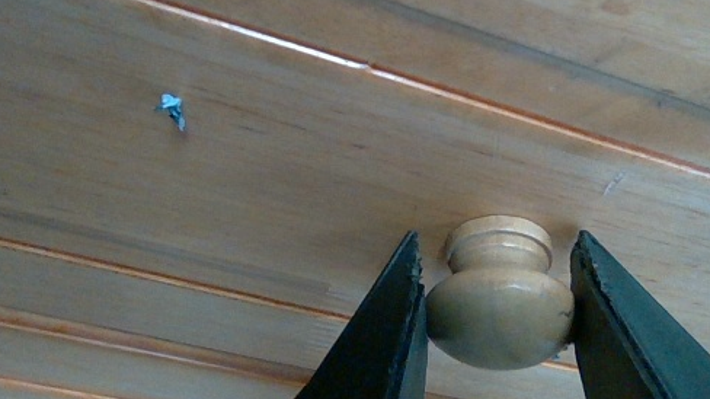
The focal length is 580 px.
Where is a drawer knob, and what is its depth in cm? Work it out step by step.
Pixel: (501, 309)
Edges: (500, 216), (500, 370)
Size in pixels = 370 - 216 = 154 px
True size ≈ 2.4 cm
Depth = focal length × true size / size in pixels = 580 × 2.4 / 154 = 9.0 cm
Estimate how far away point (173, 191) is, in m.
0.096
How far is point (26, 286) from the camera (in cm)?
12.3
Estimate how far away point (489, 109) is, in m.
0.080
